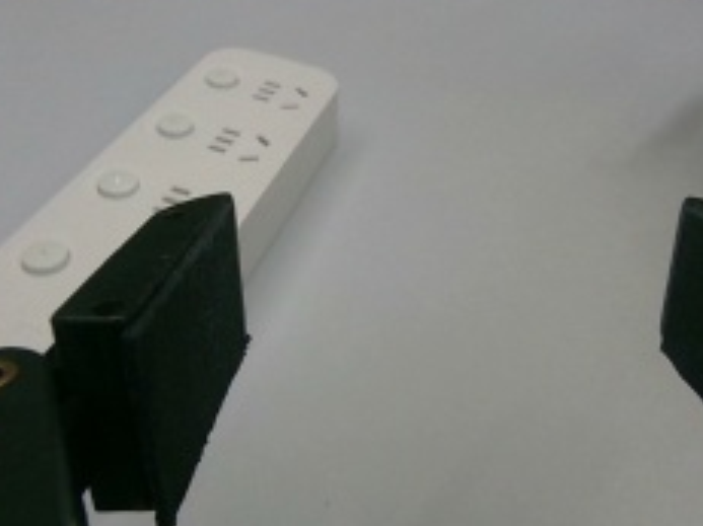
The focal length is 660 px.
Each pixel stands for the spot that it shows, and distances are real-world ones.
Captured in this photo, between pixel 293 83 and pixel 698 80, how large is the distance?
0.888ft

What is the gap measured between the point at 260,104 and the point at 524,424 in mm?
178

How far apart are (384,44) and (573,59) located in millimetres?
122

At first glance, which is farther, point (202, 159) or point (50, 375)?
point (202, 159)

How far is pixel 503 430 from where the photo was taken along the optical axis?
22.6 cm

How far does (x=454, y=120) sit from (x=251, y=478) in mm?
227

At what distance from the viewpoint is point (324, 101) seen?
0.306 metres

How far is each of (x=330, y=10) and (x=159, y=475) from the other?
40.6cm

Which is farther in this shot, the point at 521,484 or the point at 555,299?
the point at 555,299

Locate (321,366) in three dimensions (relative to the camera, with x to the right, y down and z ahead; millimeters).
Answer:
(-11, 37, 241)

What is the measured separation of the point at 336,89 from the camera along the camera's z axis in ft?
1.028

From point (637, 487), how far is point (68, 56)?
354 mm

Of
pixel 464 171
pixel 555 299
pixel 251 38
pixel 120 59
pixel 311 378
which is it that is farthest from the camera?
pixel 251 38

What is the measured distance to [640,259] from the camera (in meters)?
0.289

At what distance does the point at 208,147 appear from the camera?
0.277 metres

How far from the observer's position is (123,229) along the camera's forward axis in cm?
24.2

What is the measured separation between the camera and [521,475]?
0.214 meters

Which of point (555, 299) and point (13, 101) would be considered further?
point (13, 101)

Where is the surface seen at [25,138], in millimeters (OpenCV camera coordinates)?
(-152, -58, 323)

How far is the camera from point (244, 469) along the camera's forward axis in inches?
8.33

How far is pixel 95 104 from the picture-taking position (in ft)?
1.137

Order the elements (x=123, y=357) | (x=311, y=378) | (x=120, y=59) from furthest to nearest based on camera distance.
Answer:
(x=120, y=59), (x=311, y=378), (x=123, y=357)

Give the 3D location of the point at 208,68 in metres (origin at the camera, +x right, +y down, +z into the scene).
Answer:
(-0.066, -0.091, 0.318)
